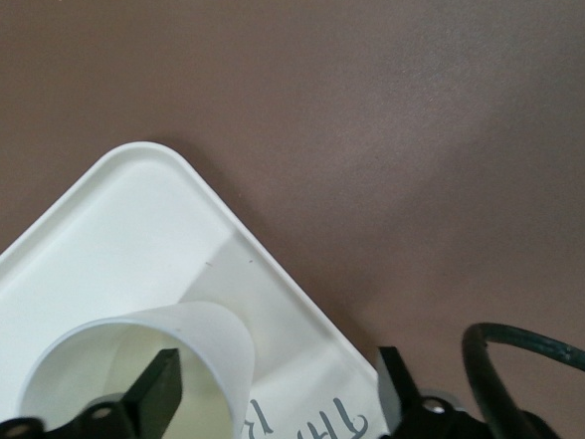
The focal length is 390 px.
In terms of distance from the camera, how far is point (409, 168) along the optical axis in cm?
20.4

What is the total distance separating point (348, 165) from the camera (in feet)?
0.678

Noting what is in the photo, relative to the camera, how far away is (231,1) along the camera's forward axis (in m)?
0.214

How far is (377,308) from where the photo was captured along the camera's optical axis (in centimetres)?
20.5

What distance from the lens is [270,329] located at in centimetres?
20.6

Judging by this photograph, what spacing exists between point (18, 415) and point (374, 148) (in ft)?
0.611

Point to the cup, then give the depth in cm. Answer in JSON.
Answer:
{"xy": [207, 339], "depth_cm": 14.5}

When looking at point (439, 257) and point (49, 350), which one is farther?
point (439, 257)

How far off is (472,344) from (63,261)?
0.684 feet

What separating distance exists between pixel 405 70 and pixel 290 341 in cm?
15.8

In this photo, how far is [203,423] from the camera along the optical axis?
0.194 metres

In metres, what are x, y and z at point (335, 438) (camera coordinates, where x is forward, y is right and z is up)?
(0.202, 0.023, -0.116)

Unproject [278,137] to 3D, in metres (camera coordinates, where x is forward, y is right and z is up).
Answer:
(0.210, -0.008, 0.045)

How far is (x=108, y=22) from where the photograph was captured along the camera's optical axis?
0.722 feet

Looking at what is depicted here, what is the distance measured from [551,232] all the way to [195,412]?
208 millimetres

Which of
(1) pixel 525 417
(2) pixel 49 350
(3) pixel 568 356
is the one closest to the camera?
(1) pixel 525 417

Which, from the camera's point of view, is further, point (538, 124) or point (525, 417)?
point (538, 124)

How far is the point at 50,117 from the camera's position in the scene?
222 millimetres

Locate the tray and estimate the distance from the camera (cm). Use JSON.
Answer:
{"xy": [133, 226], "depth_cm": 21.3}
